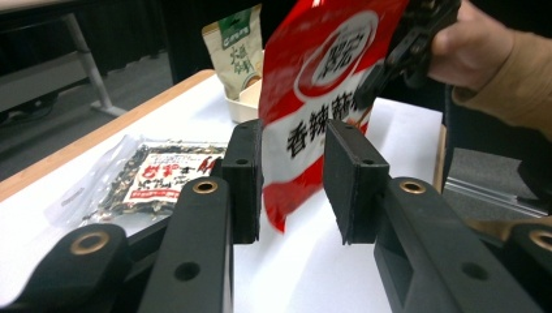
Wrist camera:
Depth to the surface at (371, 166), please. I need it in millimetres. 80 millimetres
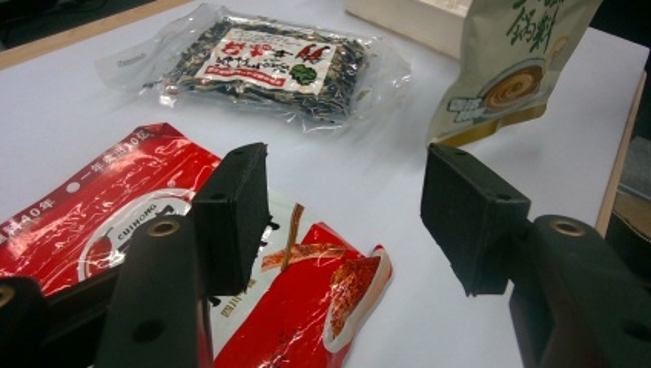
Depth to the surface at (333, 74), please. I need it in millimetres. 325 millimetres
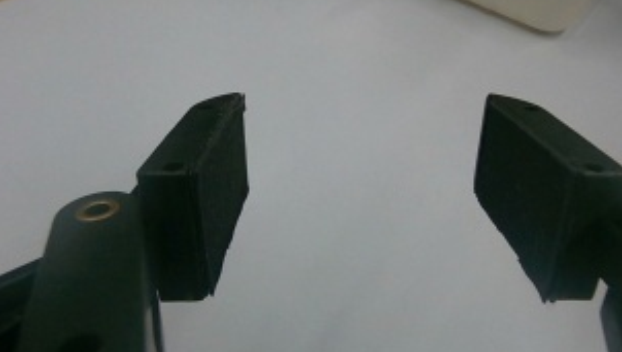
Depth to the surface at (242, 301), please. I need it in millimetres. 204 millimetres
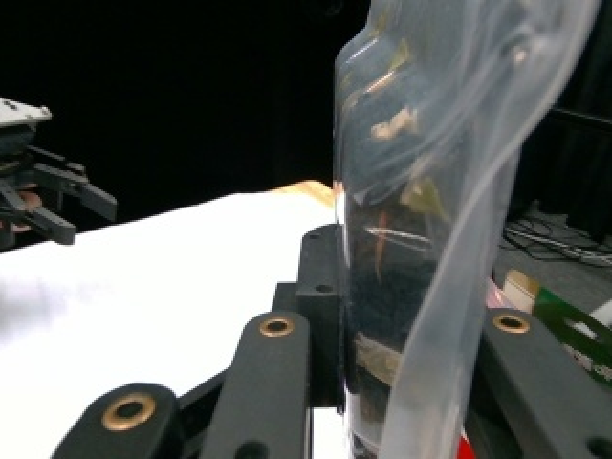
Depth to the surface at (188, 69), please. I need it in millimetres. 1092 millimetres
